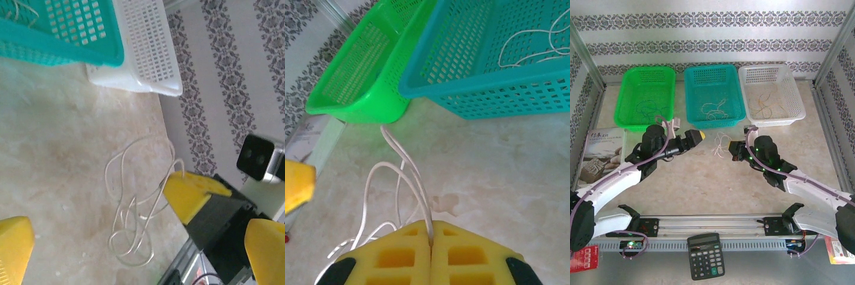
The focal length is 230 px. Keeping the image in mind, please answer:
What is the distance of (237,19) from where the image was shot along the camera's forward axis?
0.678 m

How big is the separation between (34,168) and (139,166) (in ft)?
0.873

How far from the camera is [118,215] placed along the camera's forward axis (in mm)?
405

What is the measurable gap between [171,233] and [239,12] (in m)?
0.643

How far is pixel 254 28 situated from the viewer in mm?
660

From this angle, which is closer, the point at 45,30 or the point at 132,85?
the point at 45,30

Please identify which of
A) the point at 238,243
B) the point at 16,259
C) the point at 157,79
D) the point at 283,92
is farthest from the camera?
the point at 283,92

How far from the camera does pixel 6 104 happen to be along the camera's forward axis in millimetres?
264

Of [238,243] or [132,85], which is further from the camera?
[132,85]

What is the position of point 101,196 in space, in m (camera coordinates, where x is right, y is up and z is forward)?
(-0.067, -0.087, 0.377)

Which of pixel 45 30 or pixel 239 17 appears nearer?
pixel 45 30

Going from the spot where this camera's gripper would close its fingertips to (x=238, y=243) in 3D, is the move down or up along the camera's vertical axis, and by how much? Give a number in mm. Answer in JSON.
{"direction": "down", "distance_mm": 54}

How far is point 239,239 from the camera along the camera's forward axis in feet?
0.678

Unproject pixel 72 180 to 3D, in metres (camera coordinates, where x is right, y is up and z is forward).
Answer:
(-0.099, -0.054, 0.329)

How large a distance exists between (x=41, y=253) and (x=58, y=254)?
2.6 centimetres

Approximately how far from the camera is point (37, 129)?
29.5 cm

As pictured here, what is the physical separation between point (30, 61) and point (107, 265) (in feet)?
1.026

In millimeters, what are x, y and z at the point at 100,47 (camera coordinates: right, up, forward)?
(-57, 128, 315)

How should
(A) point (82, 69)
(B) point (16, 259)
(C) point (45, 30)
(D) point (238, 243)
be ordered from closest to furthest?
(B) point (16, 259)
(D) point (238, 243)
(C) point (45, 30)
(A) point (82, 69)

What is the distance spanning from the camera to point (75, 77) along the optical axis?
0.383 meters

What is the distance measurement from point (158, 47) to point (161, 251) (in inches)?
18.55

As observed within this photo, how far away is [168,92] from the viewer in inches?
18.04

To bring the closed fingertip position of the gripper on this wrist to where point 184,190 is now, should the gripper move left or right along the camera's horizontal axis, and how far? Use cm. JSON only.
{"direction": "right", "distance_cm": 3.7}

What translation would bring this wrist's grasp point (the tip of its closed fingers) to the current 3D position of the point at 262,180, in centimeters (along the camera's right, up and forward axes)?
(11.2, 0.0, 12.3)

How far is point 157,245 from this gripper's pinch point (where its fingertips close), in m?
0.457

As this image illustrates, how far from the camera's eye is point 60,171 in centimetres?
31.4

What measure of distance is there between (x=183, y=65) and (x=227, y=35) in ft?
0.494
